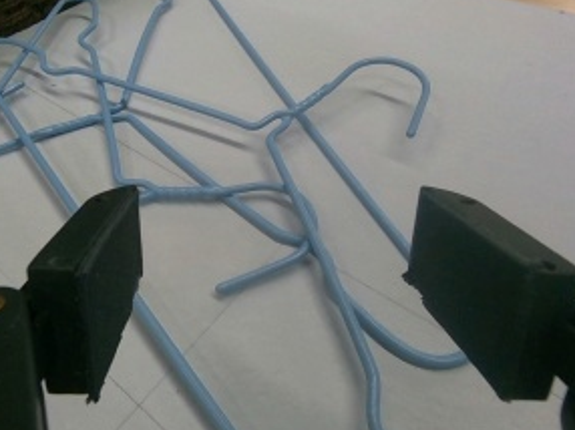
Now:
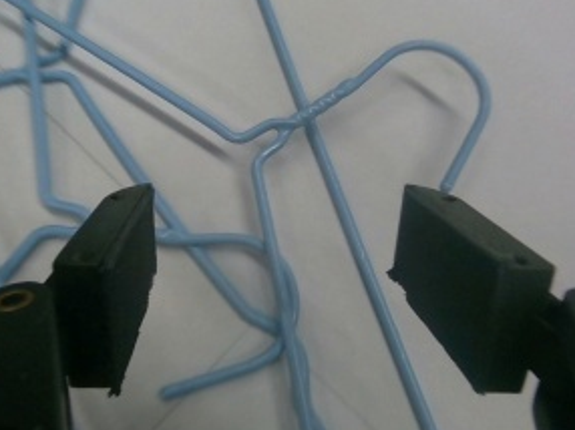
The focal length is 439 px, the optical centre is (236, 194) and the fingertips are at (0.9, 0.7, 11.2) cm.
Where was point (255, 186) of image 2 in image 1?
[271, 152]
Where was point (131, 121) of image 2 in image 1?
[176, 136]
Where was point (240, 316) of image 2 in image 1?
[272, 238]
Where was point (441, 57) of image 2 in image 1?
[389, 67]
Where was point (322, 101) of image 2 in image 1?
[310, 98]
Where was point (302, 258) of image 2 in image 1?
[315, 198]
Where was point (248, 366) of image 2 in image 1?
[285, 262]
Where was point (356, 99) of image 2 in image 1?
[334, 104]
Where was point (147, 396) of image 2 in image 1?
[204, 296]
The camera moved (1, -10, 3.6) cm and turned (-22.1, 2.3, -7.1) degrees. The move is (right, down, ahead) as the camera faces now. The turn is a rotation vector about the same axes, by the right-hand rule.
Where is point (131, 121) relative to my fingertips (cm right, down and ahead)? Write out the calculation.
In image 1: (176, 136)
Lens distortion: small
Corrected for the turn = (176, 136) rotated by (22.1, -2.3, 7.1) degrees = (168, -66)
Shift in y = -66 - 121 = -187 px
Pixels from centre = -66 - 194 = -260 px
Depth = (focal length · move down - pixels from centre · move ahead) / shift = (439 · (-10) - (-260) · 3.6) / (-187) = (-4390 - (-936)) / (-187) = -3454 / (-187) = 18.5 cm
Right of the camera = (x - centre x) · depth / focal length = (131 - 236) · 18.5 / 439 = -4.4 cm
Down from the camera = (y - centre y) · depth / focal length = (121 - 194) · 18.5 / 439 = -3.1 cm
From the fingertips = (right, down, depth) - fingertips = (-4.4, -3.1, 18.5) - (0.9, 0.7, 11.2) = (-5.3, -3.8, 7.3) cm
Between the fingers? no
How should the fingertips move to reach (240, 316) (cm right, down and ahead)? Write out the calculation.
In image 1: (272, 238)
Lens distortion: small
Corrected for the turn = (272, 238) rotated by (22.1, -2.3, 7.1) degrees = (260, 69)
Shift in y = 69 - 316 = -247 px
Pixels from centre = 69 - 194 = -125 px
Depth = (focal length · move down - pixels from centre · move ahead) / shift = (439 · (-10) - (-125) · 3.6) / (-247) = (-4390 - (-450)) / (-247) = -3940 / (-247) = 16.0 cm
Right of the camera = (x - centre x) · depth / focal length = (240 - 236) · 16.0 / 439 = 0.1 cm
Down from the camera = (y - centre y) · depth / focal length = (316 - 194) · 16.0 / 439 = 4.4 cm
From the fingertips = (right, down, depth) - fingertips = (0.1, 4.4, 16.0) - (0.9, 0.7, 11.2) = (-0.8, 3.7, 4.8) cm
Between the fingers? no
